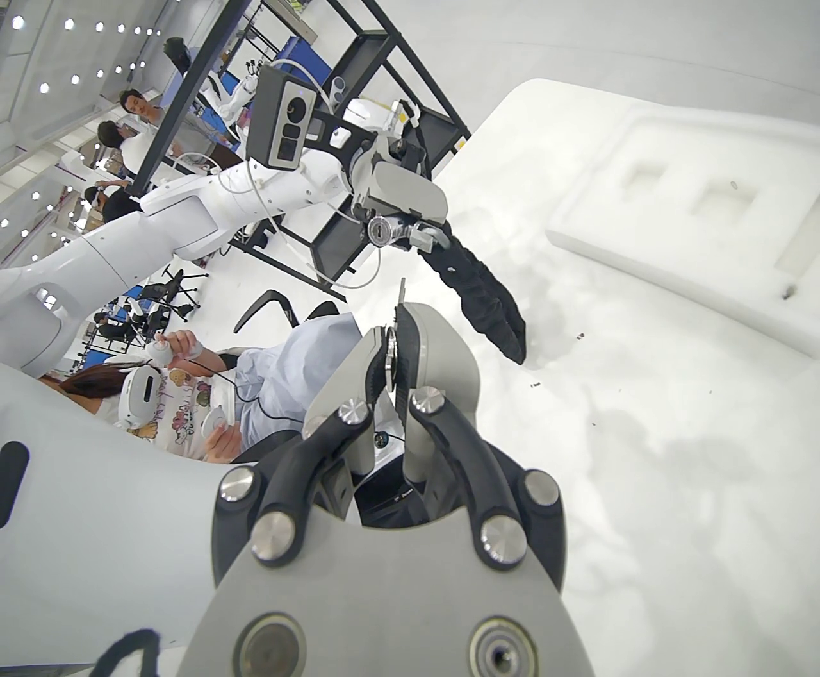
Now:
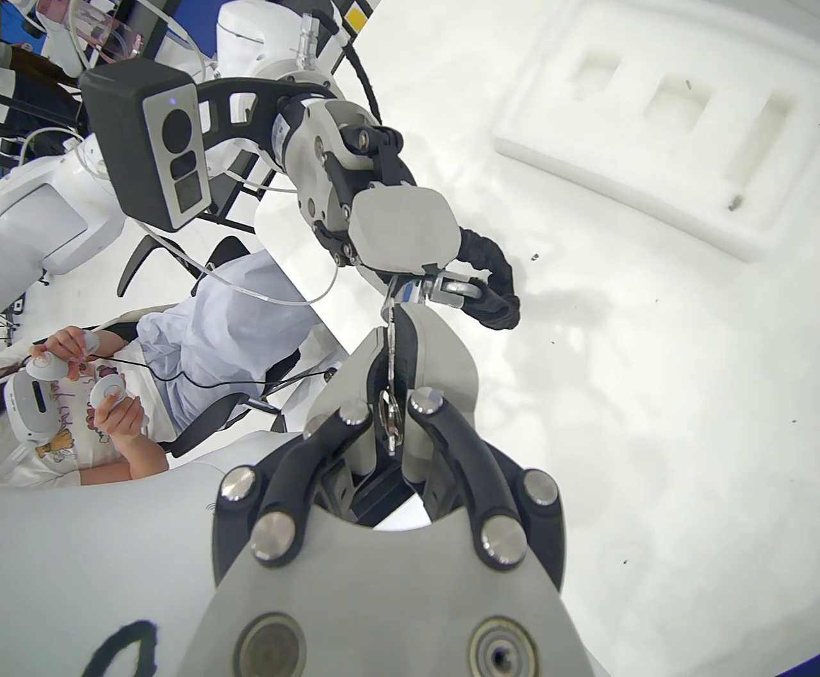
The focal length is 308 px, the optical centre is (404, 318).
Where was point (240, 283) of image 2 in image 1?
[323, 333]
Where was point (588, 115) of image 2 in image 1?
[634, 212]
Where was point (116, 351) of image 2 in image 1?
[217, 372]
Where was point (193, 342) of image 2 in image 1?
[274, 375]
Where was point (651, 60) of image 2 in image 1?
[696, 166]
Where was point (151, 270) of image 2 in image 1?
[264, 320]
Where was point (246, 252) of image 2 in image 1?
[336, 313]
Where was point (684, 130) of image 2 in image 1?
[731, 224]
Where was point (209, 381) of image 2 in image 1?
[275, 413]
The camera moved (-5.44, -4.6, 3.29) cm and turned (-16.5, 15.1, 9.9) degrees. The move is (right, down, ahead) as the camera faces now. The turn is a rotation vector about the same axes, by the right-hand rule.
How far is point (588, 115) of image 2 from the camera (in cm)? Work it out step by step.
Match in image 1: (634, 212)
Lens distortion: too large to triangulate
Estimated depth ~ 32.3 cm
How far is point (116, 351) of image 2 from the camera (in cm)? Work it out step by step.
Match in image 1: (217, 372)
Lens distortion: too large to triangulate
Estimated depth ~ 72.3 cm
